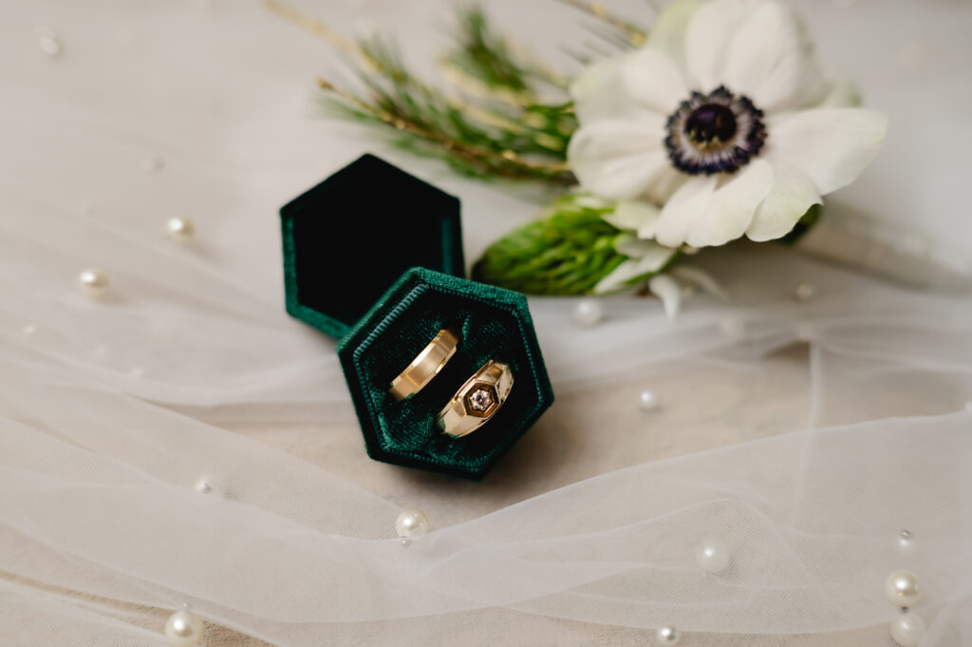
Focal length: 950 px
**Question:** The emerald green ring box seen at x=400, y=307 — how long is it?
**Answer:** around 0.079 m

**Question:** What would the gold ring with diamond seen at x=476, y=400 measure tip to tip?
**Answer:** around 0.021 m

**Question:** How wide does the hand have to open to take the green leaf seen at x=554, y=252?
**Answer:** around 0.021 m

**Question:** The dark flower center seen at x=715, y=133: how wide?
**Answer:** around 0.025 m

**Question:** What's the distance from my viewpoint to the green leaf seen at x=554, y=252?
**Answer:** around 0.255 m

